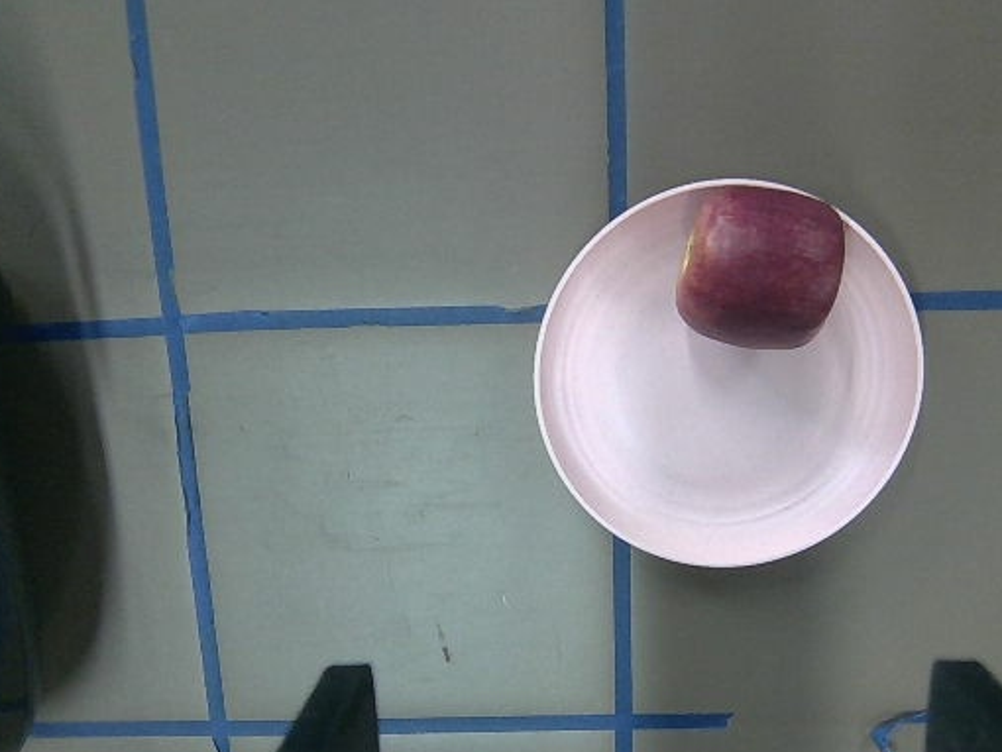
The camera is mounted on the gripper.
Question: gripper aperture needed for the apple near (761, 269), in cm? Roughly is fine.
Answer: About 7 centimeters across.

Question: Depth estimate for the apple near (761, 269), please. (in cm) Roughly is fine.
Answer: It's about 40 centimeters away.

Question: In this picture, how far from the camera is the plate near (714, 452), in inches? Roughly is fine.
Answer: Roughly 20 inches.

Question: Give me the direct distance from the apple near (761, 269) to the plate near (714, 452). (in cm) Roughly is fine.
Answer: It comes to 12 centimeters.

